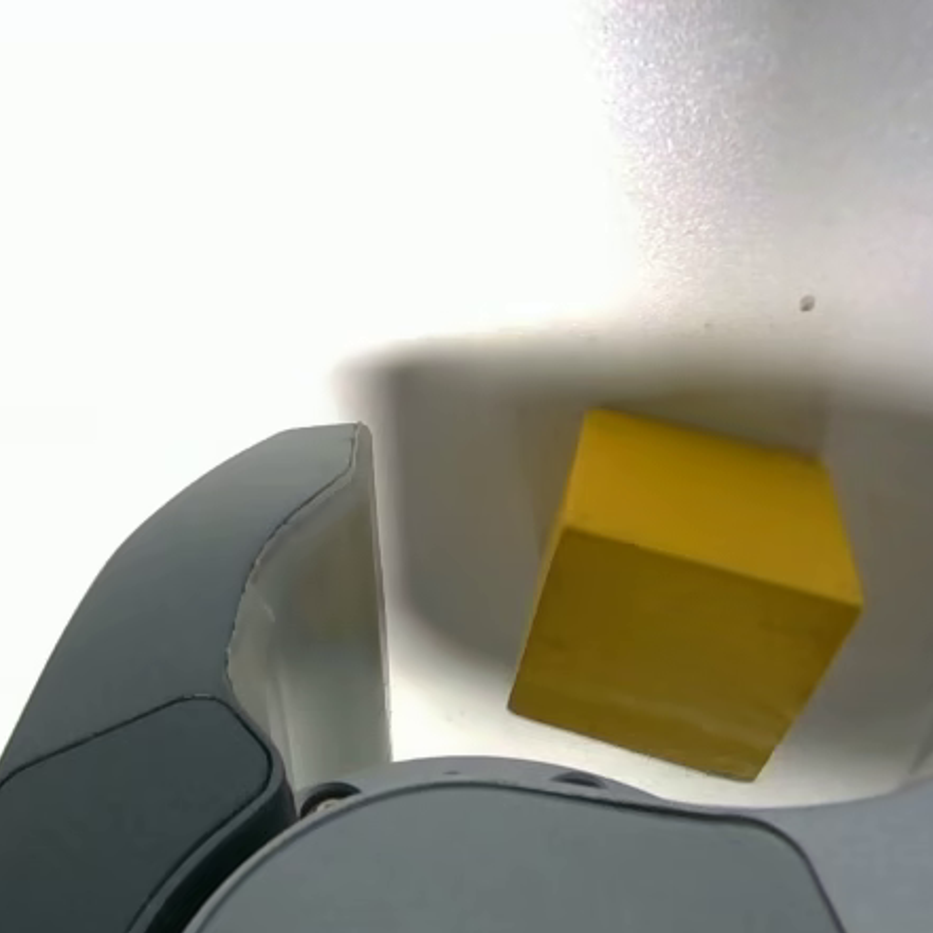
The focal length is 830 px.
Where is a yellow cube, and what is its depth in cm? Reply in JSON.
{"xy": [699, 601], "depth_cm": 11.1}
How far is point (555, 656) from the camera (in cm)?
12.2
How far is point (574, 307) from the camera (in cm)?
13.5
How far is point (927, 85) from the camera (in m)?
0.10
